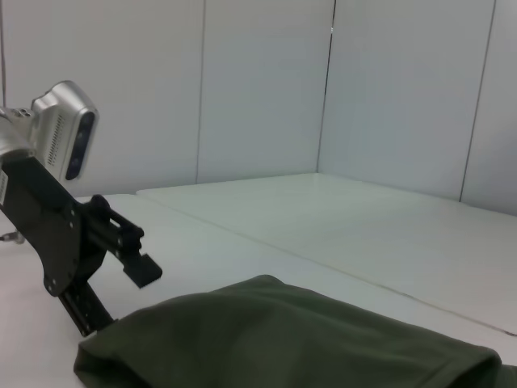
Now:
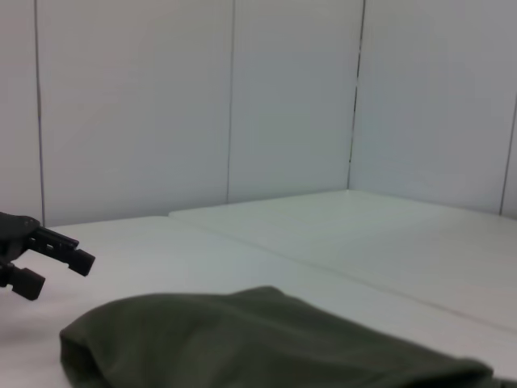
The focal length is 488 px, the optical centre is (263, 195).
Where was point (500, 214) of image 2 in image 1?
[460, 201]
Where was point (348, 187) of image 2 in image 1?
[317, 170]
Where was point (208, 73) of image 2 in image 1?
[179, 51]
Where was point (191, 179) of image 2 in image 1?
[160, 157]
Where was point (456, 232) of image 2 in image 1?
[415, 217]
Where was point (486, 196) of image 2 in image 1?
[447, 183]
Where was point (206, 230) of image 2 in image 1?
[172, 210]
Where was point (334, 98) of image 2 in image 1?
[306, 81]
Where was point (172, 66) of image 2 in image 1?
[142, 43]
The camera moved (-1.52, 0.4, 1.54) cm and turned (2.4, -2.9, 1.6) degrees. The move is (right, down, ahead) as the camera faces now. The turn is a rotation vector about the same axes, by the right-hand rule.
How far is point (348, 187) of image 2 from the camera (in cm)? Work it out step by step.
Same point in image 1: (317, 170)
Lens distortion: small
With the camera's turn undone = (317, 170) rotated by (-2.4, 2.9, -1.6) degrees = (342, 189)
Disparity in x = 342 - 348 = -6 px, too small to triangulate
Estimated depth ≈ 134.9 cm
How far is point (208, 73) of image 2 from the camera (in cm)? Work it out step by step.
Same point in image 1: (179, 51)
Lens distortion: small
With the camera's turn undone = (179, 51) rotated by (-2.4, 2.9, -1.6) degrees = (201, 76)
Disparity in x = 201 - 208 = -7 px, too small to triangulate
Estimated depth ≈ 100.9 cm
